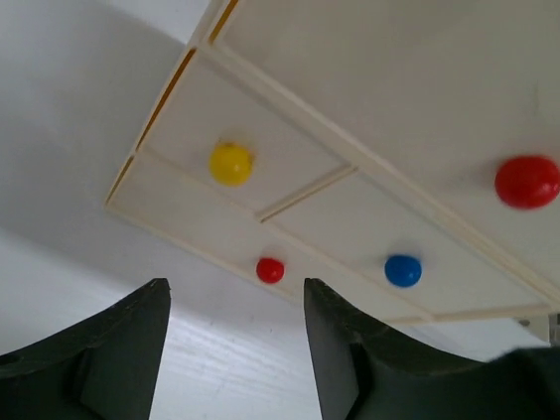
The larger red knob seen at (526,181) - right of the hand or not?
A) No
B) Yes
B) Yes
how much to nudge the hand left or right for the small red knob seen at (271,269)
A) right by 0.021 m
B) left by 0.021 m
A) right by 0.021 m
Advance the TCP 0.02 m along its approach direction: would it remain short of the yellow knob seen at (231,164)?
A) No
B) Yes
B) Yes
Quick sanity check: is the blue knob seen at (402,269) closer than 0.2 m to the end effector tips?
A) No
B) Yes
B) Yes
